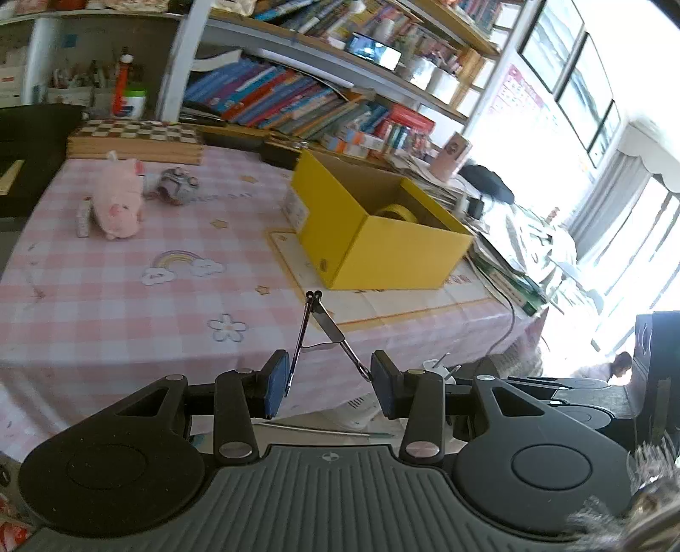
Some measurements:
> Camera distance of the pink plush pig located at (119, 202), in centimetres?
The camera is 30.6cm from the pink plush pig located at (119, 202).
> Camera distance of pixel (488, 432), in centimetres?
The camera is 6.1cm from pixel (488, 432).
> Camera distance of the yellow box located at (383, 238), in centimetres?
The camera is 38.8cm from the yellow box located at (383, 238).
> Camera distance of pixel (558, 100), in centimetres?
The camera is 140.2cm from pixel (558, 100).
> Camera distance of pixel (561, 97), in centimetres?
The camera is 139.1cm from pixel (561, 97).
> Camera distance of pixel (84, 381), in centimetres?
The camera is 21.5cm from pixel (84, 381).
